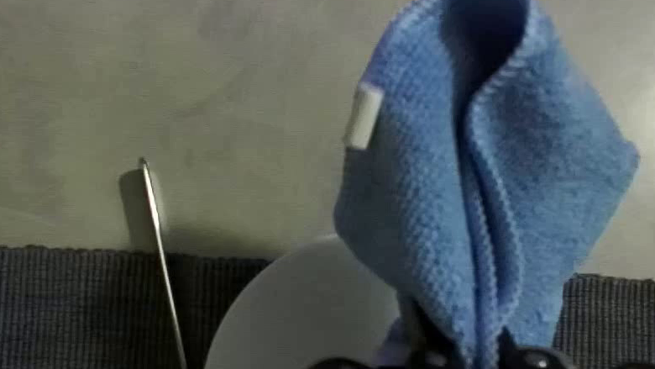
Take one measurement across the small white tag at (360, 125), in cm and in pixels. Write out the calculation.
True span ~ 1.5 cm
Opposite edges: (353, 150), (372, 85)
Span in pixels = sqrt((372 - 353)**2 + (150 - 85)**2) = 68 px
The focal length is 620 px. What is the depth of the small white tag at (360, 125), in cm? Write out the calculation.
Distance = focal length * true span / span in pixels = 620 * 1.5 / 68 = 13.7 cm
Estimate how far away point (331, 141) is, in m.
0.266
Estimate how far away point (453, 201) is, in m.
0.138
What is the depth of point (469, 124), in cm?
14.0
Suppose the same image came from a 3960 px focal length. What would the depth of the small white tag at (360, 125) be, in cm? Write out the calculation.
Distance = focal length * true span / span in pixels = 3960 * 1.5 / 68 = 87.4 cm
